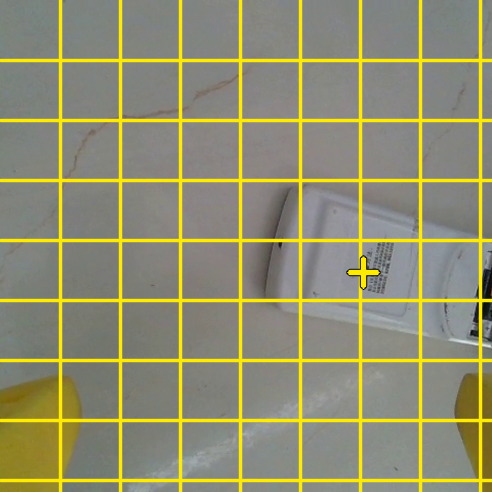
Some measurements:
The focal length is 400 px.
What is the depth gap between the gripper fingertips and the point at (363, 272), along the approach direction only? approximately 0.086 m
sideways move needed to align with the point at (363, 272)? right: 0.043 m
